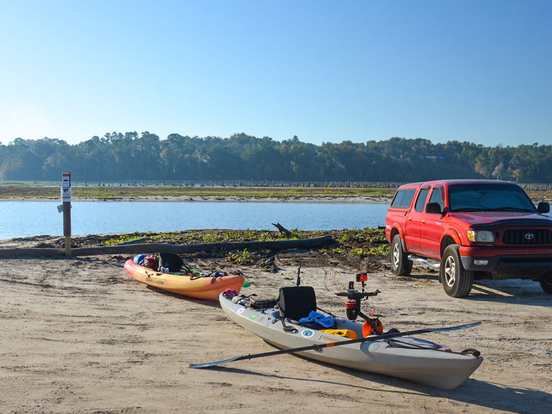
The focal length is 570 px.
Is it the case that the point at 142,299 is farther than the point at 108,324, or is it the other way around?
the point at 142,299

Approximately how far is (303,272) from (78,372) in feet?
27.7

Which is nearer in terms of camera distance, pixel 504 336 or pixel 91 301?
pixel 504 336

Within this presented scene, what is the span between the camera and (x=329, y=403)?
5298mm

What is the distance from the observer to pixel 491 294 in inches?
444

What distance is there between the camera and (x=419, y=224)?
12417mm

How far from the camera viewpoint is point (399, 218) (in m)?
13.6

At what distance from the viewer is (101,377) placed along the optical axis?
5742 millimetres

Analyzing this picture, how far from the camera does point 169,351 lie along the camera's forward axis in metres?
6.94

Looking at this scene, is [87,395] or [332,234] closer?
[87,395]

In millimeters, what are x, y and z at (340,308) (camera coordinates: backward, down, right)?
(-9777, 1756, 1106)

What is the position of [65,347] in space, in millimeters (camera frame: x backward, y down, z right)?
(-6836, 1739, -2602)

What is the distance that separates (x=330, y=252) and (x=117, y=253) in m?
6.09

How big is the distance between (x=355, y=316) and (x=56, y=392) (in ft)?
11.9

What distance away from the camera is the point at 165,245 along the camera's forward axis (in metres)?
15.7

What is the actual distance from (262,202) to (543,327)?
54353mm

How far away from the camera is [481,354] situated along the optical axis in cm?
714

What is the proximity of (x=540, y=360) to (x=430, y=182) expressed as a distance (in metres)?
6.33

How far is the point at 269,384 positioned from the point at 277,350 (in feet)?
2.37

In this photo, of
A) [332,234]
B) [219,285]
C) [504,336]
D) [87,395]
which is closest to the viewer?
[87,395]

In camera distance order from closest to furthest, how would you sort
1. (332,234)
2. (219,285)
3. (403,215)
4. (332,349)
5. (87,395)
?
(87,395), (332,349), (219,285), (403,215), (332,234)

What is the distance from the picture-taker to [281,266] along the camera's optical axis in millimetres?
14869

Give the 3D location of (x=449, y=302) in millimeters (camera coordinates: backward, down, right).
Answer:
(-10341, 1730, 3115)
